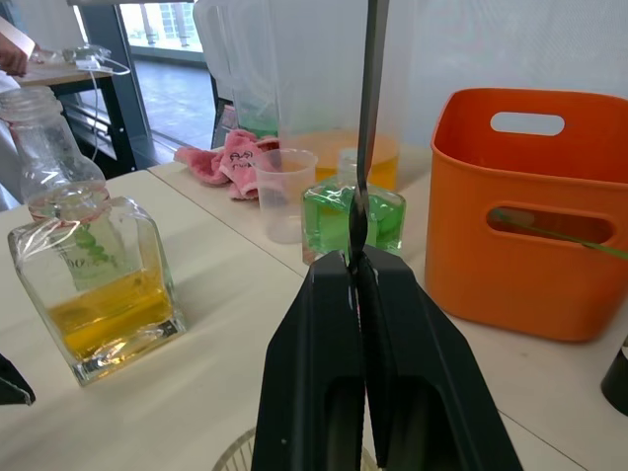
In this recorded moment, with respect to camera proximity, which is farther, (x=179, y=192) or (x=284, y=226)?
(x=179, y=192)

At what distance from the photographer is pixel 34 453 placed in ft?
0.807

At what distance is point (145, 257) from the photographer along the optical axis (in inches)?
11.04

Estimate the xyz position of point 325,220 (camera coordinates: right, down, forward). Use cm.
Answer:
(1.1, -1.4, 37.8)

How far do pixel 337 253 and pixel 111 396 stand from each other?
273mm

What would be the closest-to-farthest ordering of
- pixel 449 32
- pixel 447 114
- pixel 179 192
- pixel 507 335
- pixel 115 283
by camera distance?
pixel 115 283 < pixel 507 335 < pixel 447 114 < pixel 179 192 < pixel 449 32

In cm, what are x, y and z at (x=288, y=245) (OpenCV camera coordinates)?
(-2.9, 1.1, 45.1)

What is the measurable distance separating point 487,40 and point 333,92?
37.1cm

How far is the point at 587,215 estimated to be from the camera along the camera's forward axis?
9.78 inches

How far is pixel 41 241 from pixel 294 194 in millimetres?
239

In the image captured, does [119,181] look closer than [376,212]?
No

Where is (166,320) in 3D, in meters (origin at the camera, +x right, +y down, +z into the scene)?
(-0.120, 0.069, 0.315)

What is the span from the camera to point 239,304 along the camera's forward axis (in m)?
0.366

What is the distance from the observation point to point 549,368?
296 millimetres

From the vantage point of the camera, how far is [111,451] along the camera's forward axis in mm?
247

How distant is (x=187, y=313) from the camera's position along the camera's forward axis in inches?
14.01

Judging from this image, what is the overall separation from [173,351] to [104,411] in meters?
0.064

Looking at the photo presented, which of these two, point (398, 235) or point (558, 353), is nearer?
point (558, 353)

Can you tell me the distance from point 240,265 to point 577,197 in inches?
12.12

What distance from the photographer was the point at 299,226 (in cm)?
44.3

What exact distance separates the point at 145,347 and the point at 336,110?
12.92 inches

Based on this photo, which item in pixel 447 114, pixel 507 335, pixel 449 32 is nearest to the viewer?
pixel 507 335

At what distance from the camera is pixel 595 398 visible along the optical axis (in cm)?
27.5
